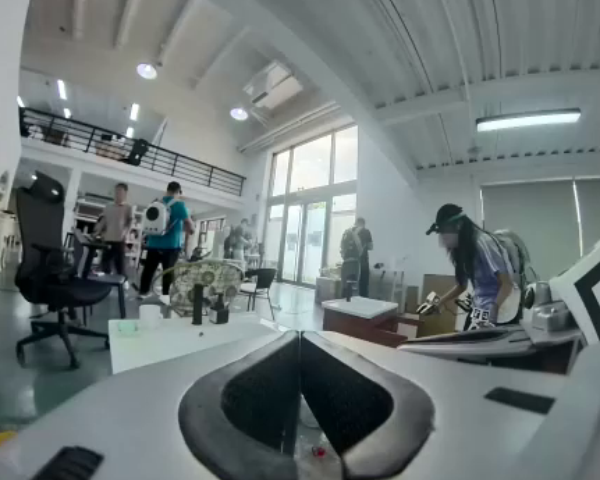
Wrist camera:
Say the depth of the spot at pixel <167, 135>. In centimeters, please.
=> approx. 483.1 cm
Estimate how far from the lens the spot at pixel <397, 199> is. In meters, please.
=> approx. 3.762 m
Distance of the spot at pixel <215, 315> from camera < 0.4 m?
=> nope
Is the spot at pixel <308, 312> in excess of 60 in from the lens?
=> yep
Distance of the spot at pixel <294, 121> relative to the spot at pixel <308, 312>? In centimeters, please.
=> approx. 471.9 cm
